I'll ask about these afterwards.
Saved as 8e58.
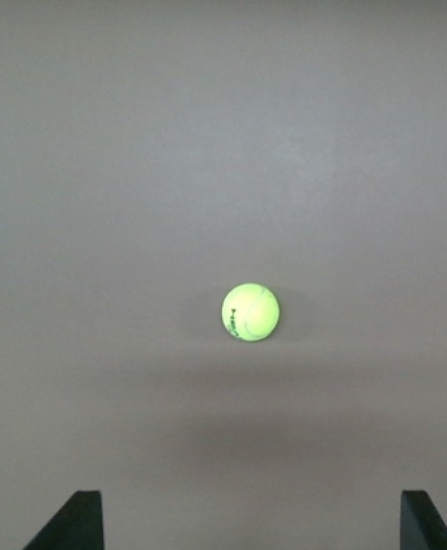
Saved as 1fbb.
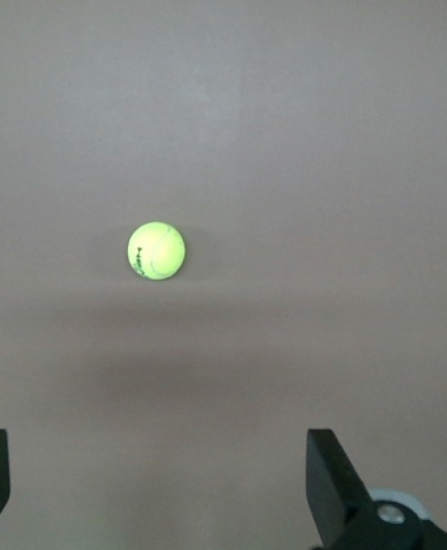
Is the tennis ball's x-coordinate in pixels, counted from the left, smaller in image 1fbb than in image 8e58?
yes
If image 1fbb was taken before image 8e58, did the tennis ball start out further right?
no
